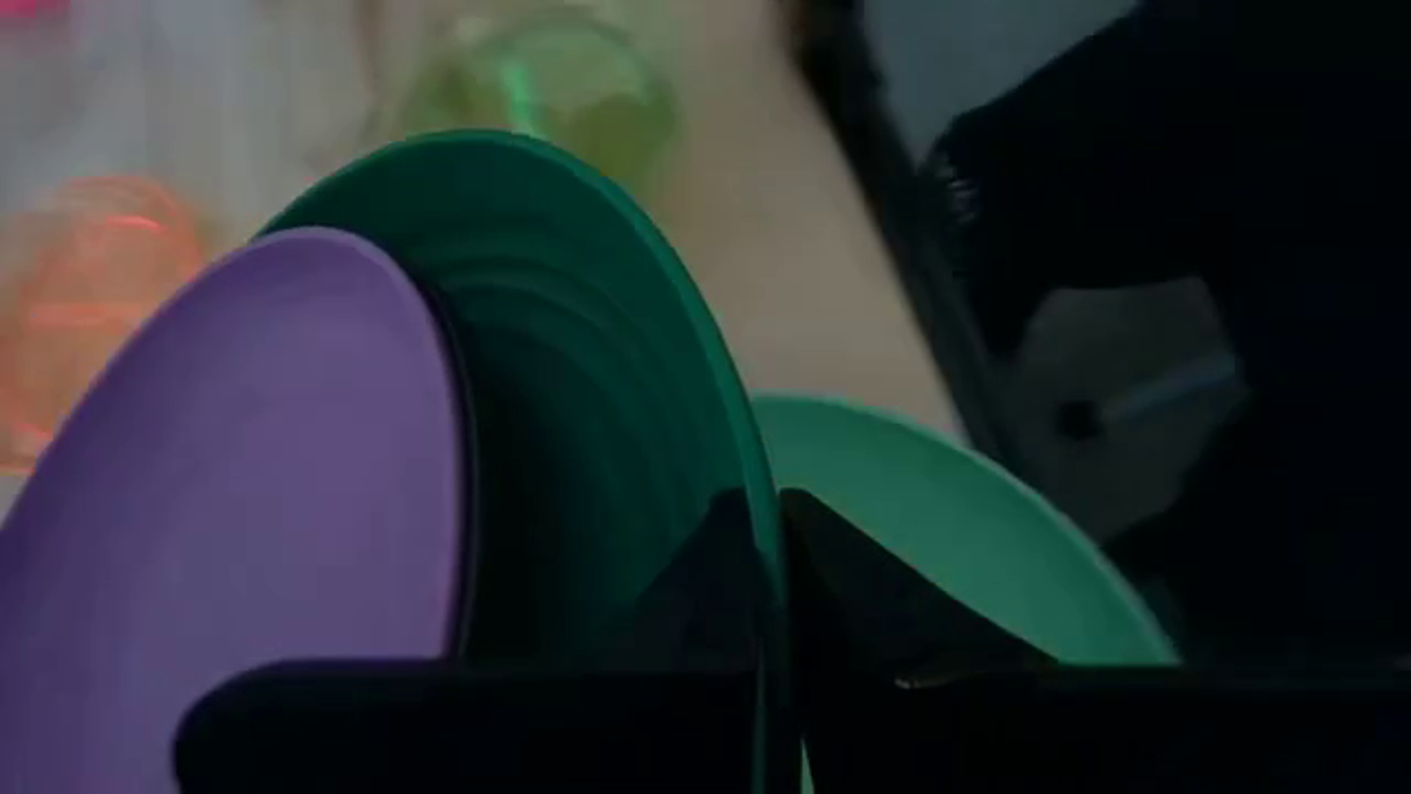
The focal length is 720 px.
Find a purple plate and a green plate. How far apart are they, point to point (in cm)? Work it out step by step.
Purple plate: pixel (232, 530), depth ≈ 16.2 cm
Green plate: pixel (929, 497), depth ≈ 23.8 cm
Offset across the image ≈ 18.2 cm
Depth offset = 23.8 − 16.2 = 7.6 cm
Total distance = √(offset across the image² + depth offset²) = √(18.2² + 7.6²) = 19.7 cm
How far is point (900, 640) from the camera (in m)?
0.062
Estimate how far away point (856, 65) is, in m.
0.277
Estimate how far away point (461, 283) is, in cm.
16.2
